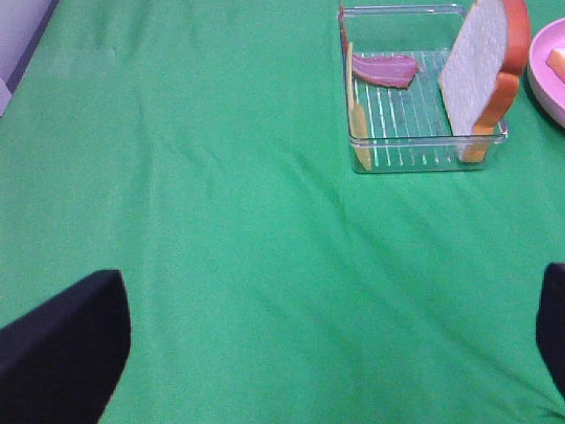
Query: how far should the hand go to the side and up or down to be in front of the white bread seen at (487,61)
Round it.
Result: You'd go 0.13m to the right and 0.00m up.
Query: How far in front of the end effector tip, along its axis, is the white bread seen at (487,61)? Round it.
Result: 0.31m ahead.
